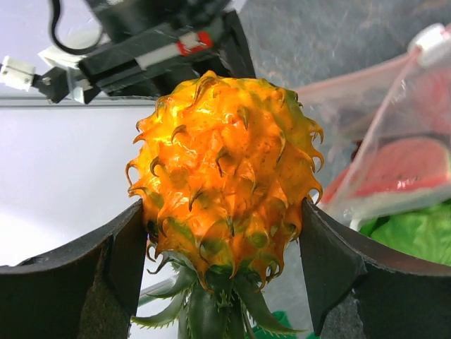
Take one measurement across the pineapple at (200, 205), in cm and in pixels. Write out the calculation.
Physical span ≈ 7.1 cm
Opposite edges: (143, 205), (300, 205)
Span in pixels = 300 − 143 = 157 px
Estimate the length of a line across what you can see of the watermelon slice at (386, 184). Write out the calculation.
Physical span ≈ 7.3 cm
Opposite edges: (378, 150), (393, 213)
Span in pixels = √((393 − 378)² + (213 − 150)²) = 65 px
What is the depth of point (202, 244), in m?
0.11
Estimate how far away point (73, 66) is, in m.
0.19
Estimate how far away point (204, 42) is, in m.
0.15
